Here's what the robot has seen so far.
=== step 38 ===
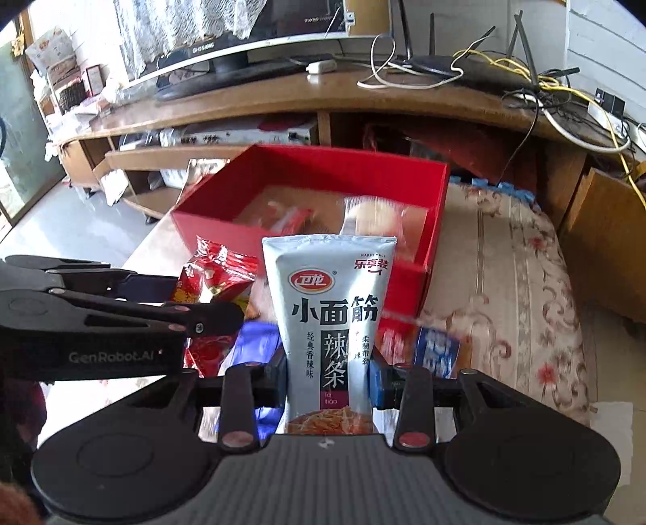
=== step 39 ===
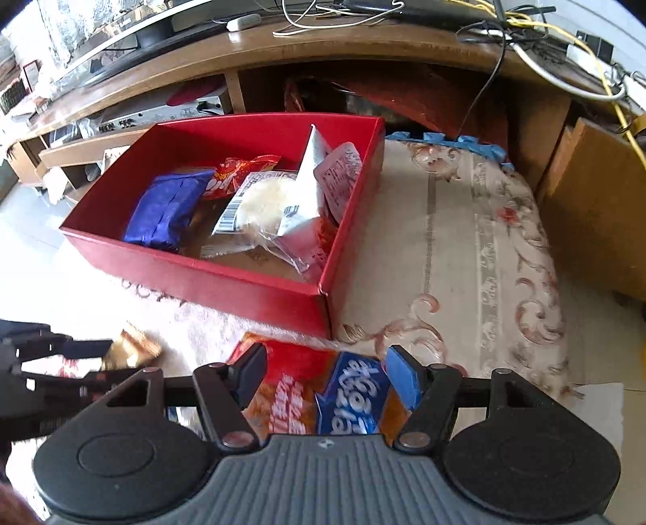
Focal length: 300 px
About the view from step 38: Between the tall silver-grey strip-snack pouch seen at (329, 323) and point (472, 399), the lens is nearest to point (472, 399).
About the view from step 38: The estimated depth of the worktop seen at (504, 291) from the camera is 11 in.
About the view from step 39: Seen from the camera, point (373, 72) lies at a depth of 13 in.
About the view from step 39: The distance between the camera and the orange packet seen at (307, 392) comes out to 6 in.
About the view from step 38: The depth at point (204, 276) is 7 in.
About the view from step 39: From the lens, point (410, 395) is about 4 in away.
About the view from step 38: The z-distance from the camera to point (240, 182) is 16 in.
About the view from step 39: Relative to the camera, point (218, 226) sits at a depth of 9 in.
